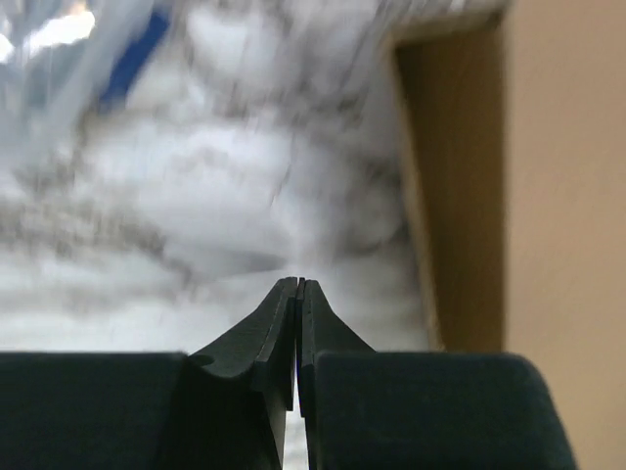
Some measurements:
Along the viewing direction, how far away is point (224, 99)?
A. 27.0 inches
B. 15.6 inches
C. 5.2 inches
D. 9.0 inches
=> C
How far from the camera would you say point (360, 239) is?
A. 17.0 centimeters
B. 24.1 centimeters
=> A
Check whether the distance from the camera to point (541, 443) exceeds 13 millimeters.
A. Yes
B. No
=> A
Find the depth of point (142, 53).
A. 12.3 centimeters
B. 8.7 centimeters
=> B
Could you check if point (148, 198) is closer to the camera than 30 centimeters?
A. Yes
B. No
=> A
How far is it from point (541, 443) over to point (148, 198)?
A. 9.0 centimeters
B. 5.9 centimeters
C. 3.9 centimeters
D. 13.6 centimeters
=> D
